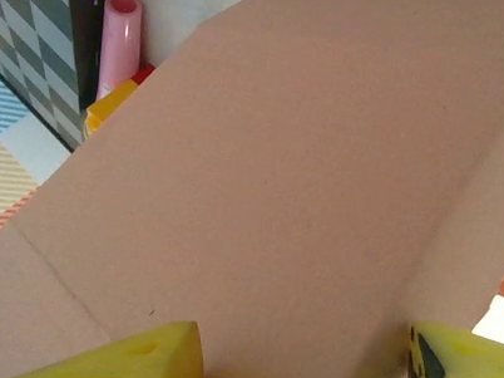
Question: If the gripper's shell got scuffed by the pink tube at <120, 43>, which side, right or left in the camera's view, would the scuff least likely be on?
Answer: Right

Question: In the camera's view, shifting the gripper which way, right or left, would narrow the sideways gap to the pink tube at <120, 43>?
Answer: Left

